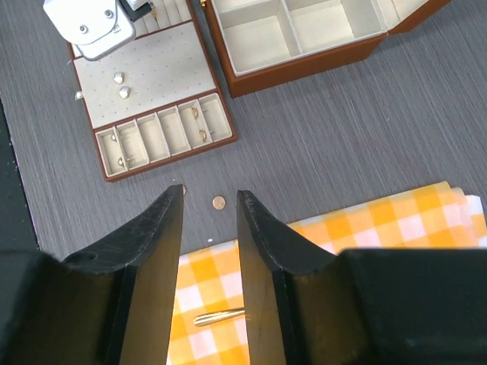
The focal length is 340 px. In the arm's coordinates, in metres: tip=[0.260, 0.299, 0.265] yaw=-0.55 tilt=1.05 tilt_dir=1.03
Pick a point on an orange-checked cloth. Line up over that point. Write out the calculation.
Orange-checked cloth: pixel (435, 216)
Spot straight below the gripper: (213, 209)
Gap right in the picture ≈ 0.248 m
Gap up in the picture ≈ -0.006 m
Picture right, in the arm's axes = (cos(yaw), sin(yaw)) = (cos(-0.55), sin(-0.55)) = (0.853, -0.523)
Picture up, in the arm's axes = (-sin(yaw), cos(yaw)) = (0.523, 0.853)
Move = gap right × picture right + gap up × picture up = 0.248 × (0.853, -0.523) + (-0.006) × (0.523, 0.853) = (0.208, -0.135) m
New position = tip + move = (0.260, 0.299) + (0.208, -0.135) = (0.468, 0.164) m
Length of the move = √(0.208² + (-0.135)²) = 0.248 m
Lined up to begin with (within 0.02 m)? 0.248 ≥ 0.02, so no
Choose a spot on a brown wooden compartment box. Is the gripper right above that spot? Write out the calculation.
Brown wooden compartment box: pixel (173, 118)
Spot straight below the gripper: (213, 209)
Gap right in the picture ≈ -0.048 m
Gap up in the picture ≈ 0.103 m
Picture right, in the arm's axes = (cos(yaw), sin(yaw)) = (cos(-0.55), sin(-0.55)) = (0.853, -0.523)
Picture up, in the arm's axes = (-sin(yaw), cos(yaw)) = (0.523, 0.853)
Move = gap right × picture right + gap up × picture up = -0.048 × (0.853, -0.523) + 0.103 × (0.523, 0.853) = (0.013, 0.113) m
New position = tip + move = (0.260, 0.299) + (0.013, 0.113) = (0.273, 0.412) m
Length of the move = √(0.013² + 0.113²) = 0.114 m
Lined up (within 0.02 m)? 0.114 ≥ 0.02, so no
